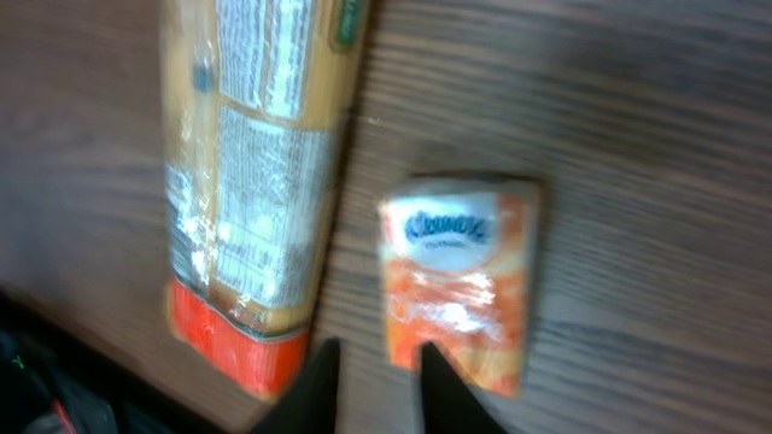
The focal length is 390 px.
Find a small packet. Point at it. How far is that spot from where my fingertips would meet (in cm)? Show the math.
Where the fingertips would meet: at (381, 359), depth ≈ 9.5 cm
Small packet: at (456, 218), depth ≈ 12.0 cm
Forward = object depth − fingertip depth = 12.0 − 9.5 = 2.5 cm
Right of the fingertips ≈ 2.3 cm
Down from the fingertips ≈ -3.4 cm
Straight-line distance = √(forward² + right² + down²) = √(2.5² + 2.3² + (-3.4)²) = 4.8 cm
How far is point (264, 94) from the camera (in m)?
0.13
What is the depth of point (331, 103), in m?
0.13
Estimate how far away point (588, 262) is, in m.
0.13
